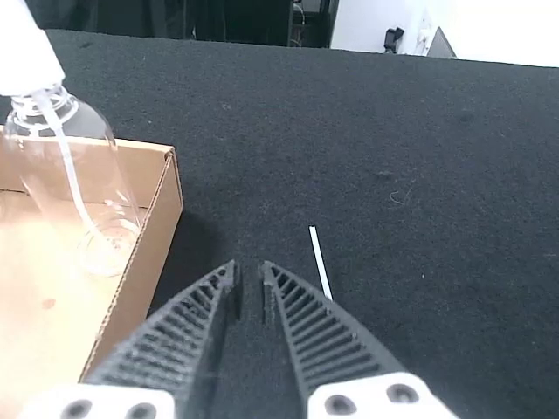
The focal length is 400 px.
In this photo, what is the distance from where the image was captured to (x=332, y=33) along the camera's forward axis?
7.054 feet

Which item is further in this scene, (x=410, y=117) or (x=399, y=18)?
(x=399, y=18)

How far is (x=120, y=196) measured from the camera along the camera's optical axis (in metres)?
0.205

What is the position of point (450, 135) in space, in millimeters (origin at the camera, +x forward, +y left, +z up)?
(352, -156, 62)

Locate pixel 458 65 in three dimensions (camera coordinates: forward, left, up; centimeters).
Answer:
(42.8, -19.9, 15.0)

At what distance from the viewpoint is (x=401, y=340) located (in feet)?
0.774

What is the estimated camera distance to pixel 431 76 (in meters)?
0.414

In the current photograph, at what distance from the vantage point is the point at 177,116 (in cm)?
36.6

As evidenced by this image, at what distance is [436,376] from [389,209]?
0.119 meters

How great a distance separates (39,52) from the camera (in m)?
0.144

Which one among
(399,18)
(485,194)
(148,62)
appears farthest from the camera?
(399,18)

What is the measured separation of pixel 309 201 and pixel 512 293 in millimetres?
147

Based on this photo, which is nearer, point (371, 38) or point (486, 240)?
point (486, 240)

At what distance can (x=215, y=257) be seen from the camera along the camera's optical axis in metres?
0.269

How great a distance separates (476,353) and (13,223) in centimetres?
31.8

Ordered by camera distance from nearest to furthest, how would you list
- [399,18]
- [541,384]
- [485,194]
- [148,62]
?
[541,384], [485,194], [148,62], [399,18]

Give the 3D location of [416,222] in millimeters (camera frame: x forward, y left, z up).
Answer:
(290, -104, -12)

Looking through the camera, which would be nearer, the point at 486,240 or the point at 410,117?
the point at 486,240

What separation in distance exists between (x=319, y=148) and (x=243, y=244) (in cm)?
11.5

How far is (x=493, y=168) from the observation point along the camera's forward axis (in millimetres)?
326

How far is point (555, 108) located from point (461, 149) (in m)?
0.128

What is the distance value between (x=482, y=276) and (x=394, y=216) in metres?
0.069

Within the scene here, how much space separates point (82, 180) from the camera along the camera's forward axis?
7.06 inches
